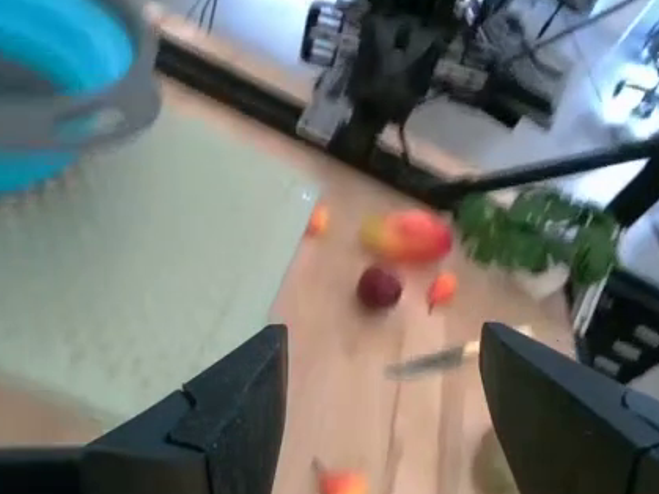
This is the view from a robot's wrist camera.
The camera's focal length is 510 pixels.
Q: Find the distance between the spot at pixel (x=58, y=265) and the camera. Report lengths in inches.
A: 10.1 inches
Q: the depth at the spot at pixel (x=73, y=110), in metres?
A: 0.218 metres
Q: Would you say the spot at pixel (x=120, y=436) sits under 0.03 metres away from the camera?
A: No
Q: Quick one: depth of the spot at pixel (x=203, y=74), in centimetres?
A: 71.9 centimetres
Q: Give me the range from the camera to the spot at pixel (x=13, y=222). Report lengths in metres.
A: 0.262 metres
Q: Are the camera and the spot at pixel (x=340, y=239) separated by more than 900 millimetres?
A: No
